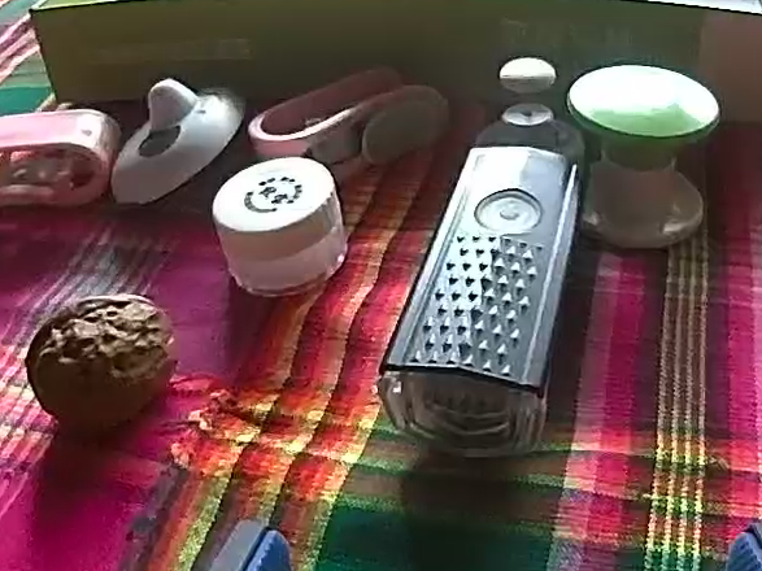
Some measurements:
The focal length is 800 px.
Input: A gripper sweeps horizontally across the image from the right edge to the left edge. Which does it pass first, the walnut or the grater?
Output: the grater
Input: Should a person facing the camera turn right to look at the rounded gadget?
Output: yes
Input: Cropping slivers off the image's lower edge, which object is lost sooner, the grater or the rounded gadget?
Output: the grater
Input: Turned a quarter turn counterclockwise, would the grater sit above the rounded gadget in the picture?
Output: yes
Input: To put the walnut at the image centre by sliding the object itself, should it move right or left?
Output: right
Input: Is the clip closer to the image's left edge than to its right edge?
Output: yes
